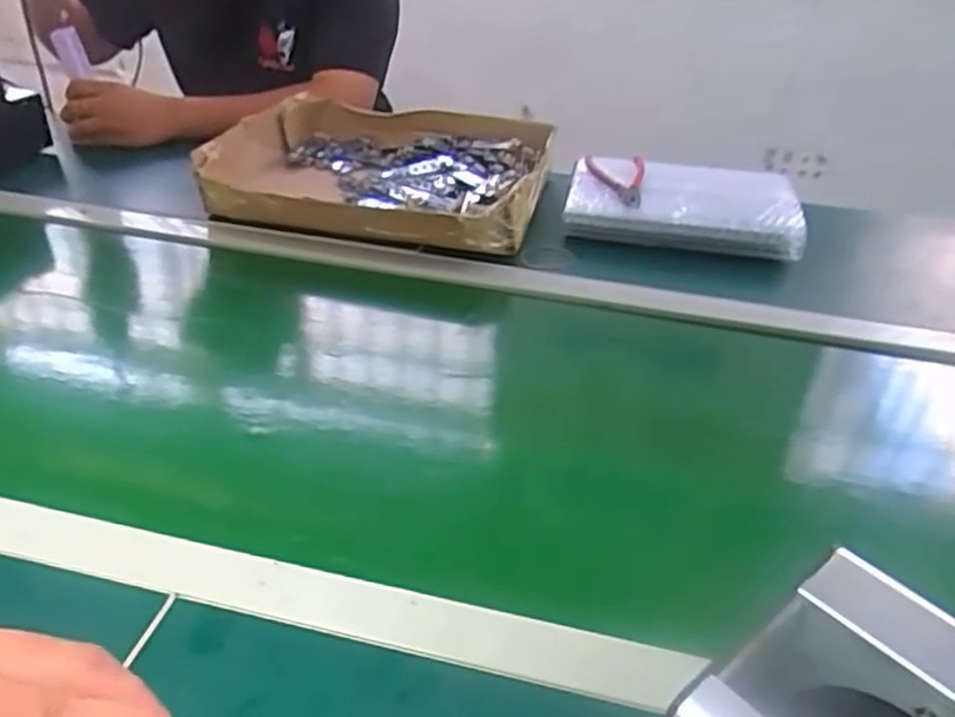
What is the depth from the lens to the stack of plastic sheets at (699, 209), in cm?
95.5
